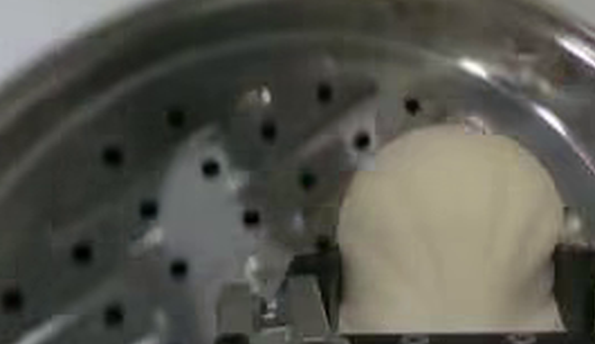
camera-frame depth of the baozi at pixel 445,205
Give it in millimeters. 222
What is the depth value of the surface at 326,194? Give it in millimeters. 280
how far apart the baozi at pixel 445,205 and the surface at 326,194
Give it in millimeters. 68
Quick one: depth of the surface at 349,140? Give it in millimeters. 278
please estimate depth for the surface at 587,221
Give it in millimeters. 271
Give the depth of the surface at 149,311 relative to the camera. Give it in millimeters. 269
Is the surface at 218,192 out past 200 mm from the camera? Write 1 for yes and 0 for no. 1
